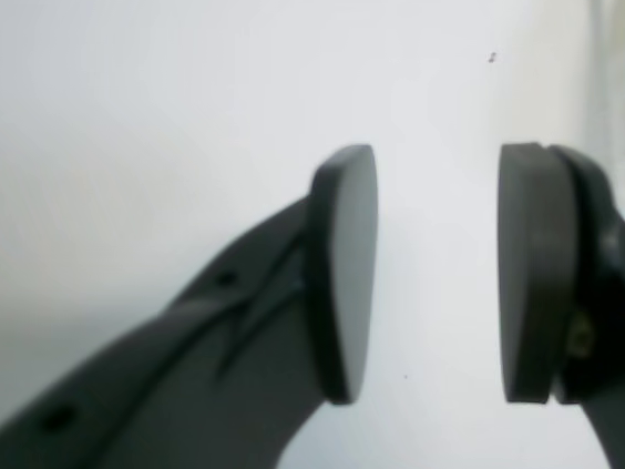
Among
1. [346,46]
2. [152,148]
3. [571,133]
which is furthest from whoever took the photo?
[152,148]

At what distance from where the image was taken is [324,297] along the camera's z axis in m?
0.087

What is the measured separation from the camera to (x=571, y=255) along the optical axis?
0.253ft

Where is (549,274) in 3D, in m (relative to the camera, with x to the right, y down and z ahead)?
(0.032, 0.006, 0.077)

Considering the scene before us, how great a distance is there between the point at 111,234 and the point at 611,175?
7.25 inches

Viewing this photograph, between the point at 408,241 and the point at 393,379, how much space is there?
4.4 centimetres

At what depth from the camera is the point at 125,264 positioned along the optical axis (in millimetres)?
247

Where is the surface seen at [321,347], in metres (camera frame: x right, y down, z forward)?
(0.002, 0.017, 0.093)

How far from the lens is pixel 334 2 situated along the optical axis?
0.636 feet

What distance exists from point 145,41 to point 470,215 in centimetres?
14.0

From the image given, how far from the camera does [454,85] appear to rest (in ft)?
0.567

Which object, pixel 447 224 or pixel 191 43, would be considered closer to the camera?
pixel 447 224

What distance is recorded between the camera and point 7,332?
0.286 m

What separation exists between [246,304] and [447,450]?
123 millimetres

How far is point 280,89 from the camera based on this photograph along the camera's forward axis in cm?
20.6

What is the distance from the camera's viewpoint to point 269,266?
8.6 cm

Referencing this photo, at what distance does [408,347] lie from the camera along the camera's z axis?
0.185 metres

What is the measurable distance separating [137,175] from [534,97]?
150 millimetres

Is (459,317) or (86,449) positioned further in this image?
(459,317)

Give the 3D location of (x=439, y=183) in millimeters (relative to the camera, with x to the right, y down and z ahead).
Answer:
(38, -15, 177)

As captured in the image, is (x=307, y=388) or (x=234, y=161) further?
(x=234, y=161)

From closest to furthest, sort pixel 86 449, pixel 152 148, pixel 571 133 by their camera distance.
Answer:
pixel 86 449, pixel 571 133, pixel 152 148
